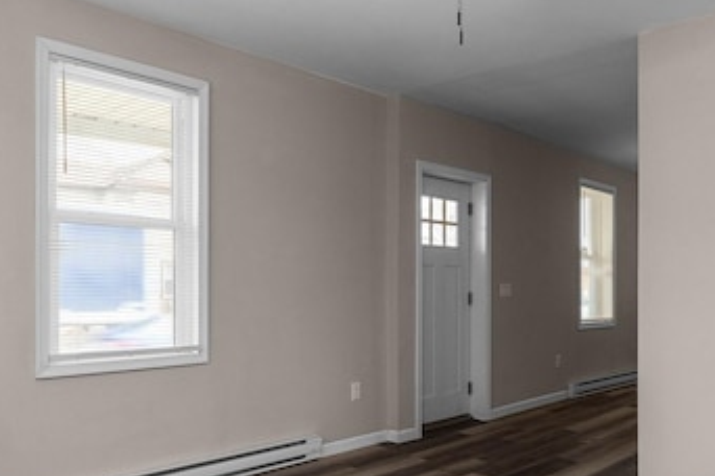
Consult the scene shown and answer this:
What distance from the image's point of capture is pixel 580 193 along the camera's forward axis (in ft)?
22.1

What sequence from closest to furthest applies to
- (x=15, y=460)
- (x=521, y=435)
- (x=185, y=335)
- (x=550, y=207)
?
(x=15, y=460) → (x=185, y=335) → (x=521, y=435) → (x=550, y=207)

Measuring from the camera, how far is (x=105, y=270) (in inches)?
143

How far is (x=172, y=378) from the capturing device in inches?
148

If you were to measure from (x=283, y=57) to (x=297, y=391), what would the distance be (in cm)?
211

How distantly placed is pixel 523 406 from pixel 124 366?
365 centimetres

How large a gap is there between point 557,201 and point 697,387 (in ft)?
11.3

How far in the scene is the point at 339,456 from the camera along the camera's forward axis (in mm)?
4443

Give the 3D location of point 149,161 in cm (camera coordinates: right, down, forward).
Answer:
(-112, -41, 382)

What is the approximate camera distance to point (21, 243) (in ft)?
10.8

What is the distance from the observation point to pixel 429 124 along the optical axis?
5186 mm

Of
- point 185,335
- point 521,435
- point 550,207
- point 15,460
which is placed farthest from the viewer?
point 550,207

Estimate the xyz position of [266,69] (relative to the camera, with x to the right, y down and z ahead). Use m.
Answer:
(-0.54, -1.03, 4.28)

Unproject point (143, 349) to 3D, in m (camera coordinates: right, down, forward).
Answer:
(-1.14, 0.61, 3.70)

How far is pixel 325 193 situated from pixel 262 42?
1042 mm

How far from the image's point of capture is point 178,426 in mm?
3757

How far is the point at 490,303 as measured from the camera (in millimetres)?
5602

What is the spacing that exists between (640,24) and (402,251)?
7.41 feet

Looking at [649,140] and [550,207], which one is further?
[550,207]

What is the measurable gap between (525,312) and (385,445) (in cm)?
203

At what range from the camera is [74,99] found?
3562mm

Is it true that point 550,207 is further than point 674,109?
Yes

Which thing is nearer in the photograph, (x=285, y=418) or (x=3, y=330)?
(x=3, y=330)
